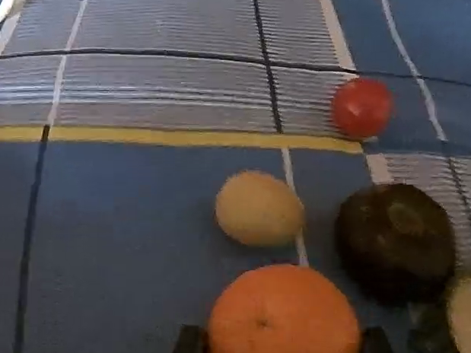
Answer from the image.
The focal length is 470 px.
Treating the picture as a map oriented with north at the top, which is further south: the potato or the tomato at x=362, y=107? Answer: The potato.
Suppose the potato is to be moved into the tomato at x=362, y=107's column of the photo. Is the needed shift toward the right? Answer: Yes.
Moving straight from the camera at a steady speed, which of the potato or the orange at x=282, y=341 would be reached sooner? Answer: The orange.
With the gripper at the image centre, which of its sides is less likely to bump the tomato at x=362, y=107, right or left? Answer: Left.
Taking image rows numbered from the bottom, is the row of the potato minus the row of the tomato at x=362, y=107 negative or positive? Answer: Negative.
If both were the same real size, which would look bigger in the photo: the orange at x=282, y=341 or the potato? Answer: The orange.
